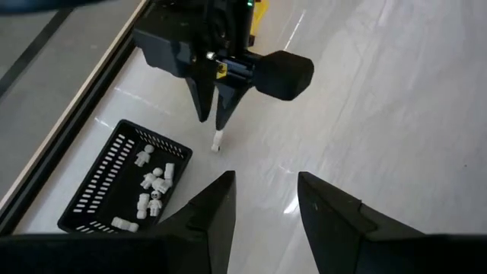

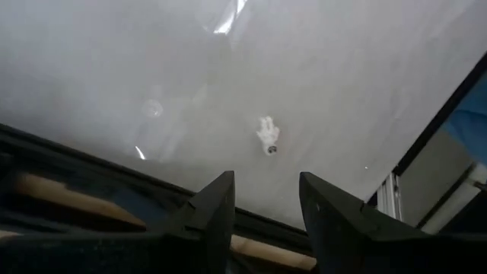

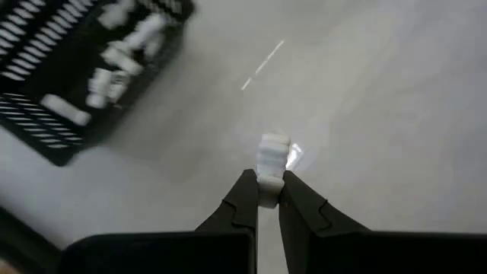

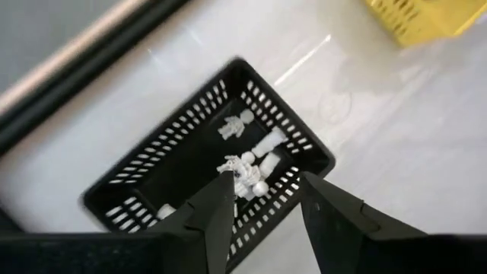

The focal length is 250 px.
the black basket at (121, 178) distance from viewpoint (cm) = 19.0
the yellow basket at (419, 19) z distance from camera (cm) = 22.1
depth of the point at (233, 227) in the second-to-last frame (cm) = 6.0
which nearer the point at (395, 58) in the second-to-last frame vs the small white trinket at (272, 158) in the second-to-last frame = small white trinket at (272, 158) in the second-to-last frame
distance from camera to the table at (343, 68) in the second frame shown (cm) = 22.3
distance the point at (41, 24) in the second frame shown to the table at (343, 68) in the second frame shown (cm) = 23.0
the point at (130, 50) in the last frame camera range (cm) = 23.1
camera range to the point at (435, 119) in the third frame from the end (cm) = 27.6
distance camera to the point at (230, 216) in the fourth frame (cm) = 9.1
